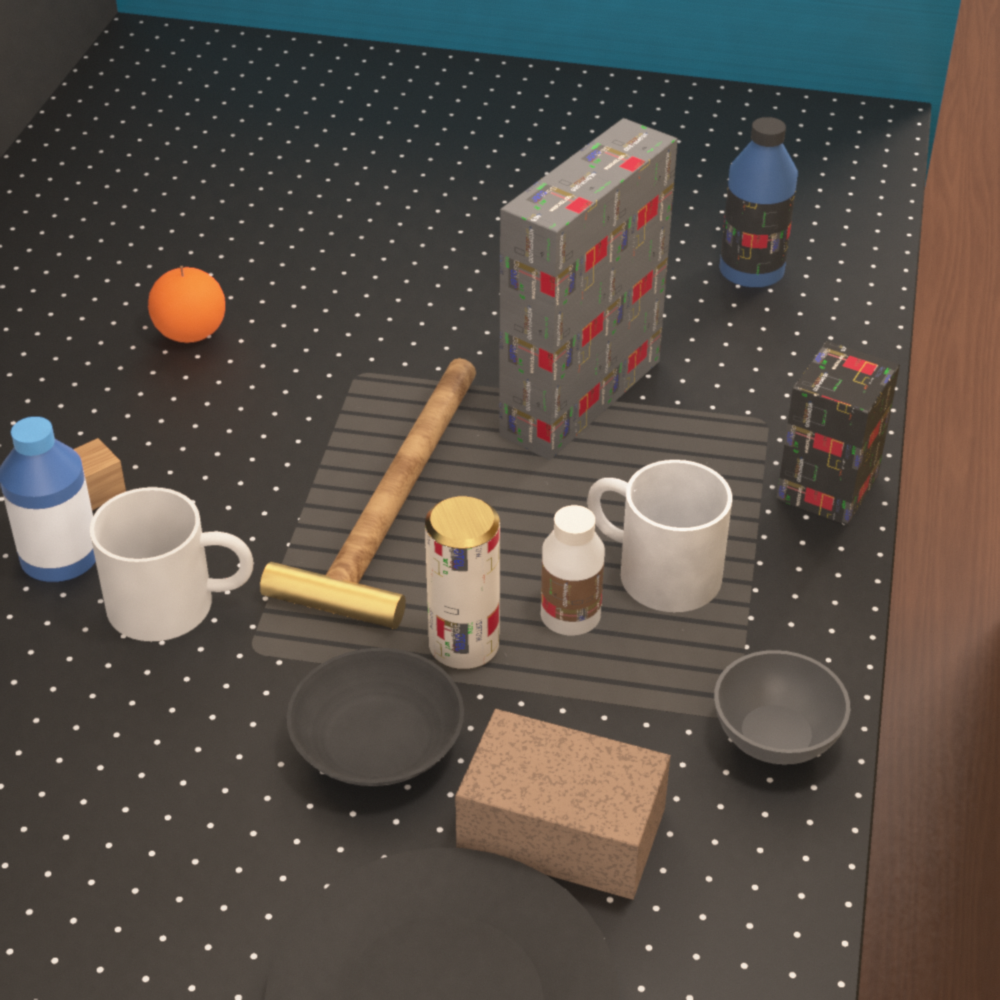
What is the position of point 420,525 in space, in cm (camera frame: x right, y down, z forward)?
(-6.5, 2.1, 144.9)

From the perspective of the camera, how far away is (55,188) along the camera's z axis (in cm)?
181.9

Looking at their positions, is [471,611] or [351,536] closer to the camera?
[471,611]

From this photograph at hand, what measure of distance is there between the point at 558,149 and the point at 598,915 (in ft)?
3.131

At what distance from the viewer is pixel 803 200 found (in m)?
1.808

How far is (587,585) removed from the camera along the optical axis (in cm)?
132.7

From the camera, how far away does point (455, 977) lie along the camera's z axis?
113.4 cm

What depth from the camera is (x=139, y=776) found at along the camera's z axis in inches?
49.52

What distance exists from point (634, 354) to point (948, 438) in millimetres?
1292

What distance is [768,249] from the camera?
1.668 metres

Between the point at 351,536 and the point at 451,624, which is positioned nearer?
the point at 451,624

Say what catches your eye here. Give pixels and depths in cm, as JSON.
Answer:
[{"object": "hammer", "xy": [374, 522], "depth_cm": 141.6}, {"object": "block", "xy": [101, 472], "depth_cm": 144.6}]

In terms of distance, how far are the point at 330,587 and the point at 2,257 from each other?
1.944ft

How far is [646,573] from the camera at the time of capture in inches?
53.57

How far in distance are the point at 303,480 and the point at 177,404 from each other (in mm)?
155

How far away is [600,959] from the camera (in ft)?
3.719

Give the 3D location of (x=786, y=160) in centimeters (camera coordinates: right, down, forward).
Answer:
(26.2, -31.0, 162.6)

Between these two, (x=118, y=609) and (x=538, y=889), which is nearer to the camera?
(x=538, y=889)
